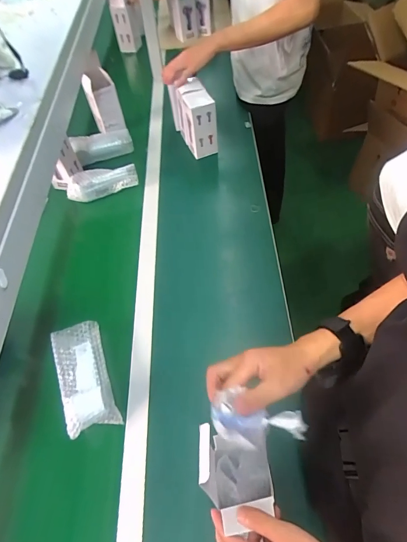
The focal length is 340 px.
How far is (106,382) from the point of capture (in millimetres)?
642

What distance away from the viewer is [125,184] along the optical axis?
940mm

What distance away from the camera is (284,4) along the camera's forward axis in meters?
0.874

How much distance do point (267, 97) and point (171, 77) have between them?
13.82 inches

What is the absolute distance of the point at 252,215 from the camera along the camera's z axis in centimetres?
89.6

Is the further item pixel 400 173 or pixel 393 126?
pixel 393 126

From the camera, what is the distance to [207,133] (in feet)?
3.128

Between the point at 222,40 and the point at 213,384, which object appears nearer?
the point at 213,384

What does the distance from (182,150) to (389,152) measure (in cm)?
106.4

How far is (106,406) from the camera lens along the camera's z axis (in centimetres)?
62.0

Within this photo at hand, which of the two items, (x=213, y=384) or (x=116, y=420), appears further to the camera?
(x=116, y=420)

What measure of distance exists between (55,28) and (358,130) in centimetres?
166.8

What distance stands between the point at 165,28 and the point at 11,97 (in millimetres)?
1215

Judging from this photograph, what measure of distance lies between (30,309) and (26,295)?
0.039 meters

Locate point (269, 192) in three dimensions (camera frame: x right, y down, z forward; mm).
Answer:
(297, -355, 1520)

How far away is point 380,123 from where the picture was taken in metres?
1.497

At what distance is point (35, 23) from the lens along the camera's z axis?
539mm

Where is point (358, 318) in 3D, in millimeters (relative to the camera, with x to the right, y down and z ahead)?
(192, 59, 418)

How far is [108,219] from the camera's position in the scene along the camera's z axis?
98.7 cm

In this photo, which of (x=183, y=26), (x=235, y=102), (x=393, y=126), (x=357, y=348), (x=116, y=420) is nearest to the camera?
(x=357, y=348)

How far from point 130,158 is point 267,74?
19.44 inches

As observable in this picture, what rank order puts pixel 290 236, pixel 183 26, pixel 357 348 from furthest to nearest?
pixel 290 236 → pixel 183 26 → pixel 357 348

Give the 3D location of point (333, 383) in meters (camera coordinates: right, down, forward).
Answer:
(0.171, 0.148, 0.445)
